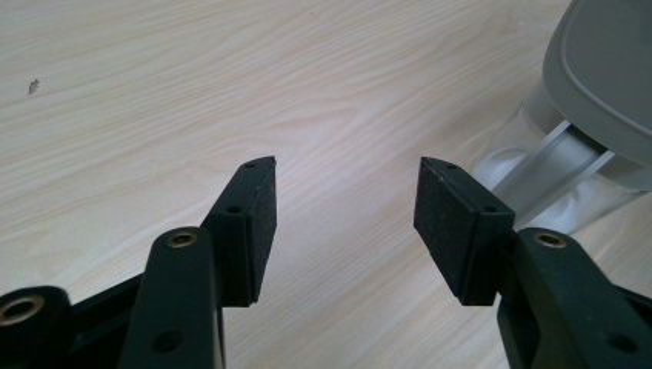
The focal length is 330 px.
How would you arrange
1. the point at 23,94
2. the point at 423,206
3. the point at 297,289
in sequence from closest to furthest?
the point at 423,206 → the point at 297,289 → the point at 23,94

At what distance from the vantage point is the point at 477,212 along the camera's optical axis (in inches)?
3.11

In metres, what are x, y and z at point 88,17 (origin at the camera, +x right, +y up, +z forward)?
(-0.206, 0.145, 0.286)

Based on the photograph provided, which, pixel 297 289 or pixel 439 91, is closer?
pixel 297 289

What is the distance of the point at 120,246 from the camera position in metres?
0.183

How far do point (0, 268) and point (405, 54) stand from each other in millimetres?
316

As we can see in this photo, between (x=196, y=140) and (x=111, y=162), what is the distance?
5.3cm

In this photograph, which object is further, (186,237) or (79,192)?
(79,192)

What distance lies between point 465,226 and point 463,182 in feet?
0.055

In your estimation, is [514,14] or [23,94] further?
[514,14]

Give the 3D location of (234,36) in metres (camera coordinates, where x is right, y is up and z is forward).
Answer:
(-0.081, 0.131, 0.292)

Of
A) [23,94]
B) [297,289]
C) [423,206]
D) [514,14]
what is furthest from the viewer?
[514,14]

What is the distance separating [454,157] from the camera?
24.2cm

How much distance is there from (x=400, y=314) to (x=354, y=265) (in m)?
0.036

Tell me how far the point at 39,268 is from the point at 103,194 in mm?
49

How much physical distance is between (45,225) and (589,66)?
271 mm

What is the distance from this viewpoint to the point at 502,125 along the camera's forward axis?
0.870 ft

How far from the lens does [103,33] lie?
27.7 centimetres

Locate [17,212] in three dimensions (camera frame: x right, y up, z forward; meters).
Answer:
(-0.174, -0.016, 0.187)

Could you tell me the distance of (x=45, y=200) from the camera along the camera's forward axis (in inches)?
7.59

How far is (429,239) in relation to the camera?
0.110 metres

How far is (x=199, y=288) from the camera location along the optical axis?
0.199 feet

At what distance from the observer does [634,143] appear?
4.80 inches
